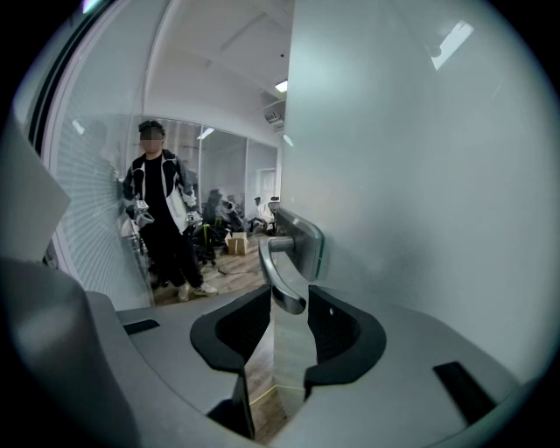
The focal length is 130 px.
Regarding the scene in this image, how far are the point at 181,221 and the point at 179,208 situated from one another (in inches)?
4.81

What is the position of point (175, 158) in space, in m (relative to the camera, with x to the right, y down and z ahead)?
(-0.968, -0.567, 0.923)

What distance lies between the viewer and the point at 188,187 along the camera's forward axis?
108.2 cm

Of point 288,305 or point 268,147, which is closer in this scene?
point 288,305

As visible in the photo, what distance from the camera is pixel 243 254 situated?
92.87 inches

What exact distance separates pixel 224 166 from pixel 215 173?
0.288m

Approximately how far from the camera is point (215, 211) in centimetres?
305.2

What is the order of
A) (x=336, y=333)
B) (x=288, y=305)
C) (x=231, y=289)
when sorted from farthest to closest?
1. (x=231, y=289)
2. (x=288, y=305)
3. (x=336, y=333)

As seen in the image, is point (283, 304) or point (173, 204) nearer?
point (283, 304)

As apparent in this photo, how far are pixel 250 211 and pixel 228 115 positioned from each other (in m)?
2.615

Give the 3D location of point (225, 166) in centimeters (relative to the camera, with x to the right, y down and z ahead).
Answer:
(-145.7, -138.8, 301.5)

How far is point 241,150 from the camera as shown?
3173mm

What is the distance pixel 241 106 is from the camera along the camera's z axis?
2.625 m

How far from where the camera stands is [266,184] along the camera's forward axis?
3.965 meters

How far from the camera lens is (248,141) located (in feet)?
10.497

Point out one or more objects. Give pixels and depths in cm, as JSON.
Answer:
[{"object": "lever handle", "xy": [269, 266], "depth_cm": 11.9}]

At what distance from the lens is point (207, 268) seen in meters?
1.766

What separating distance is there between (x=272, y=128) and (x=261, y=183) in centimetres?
172.7
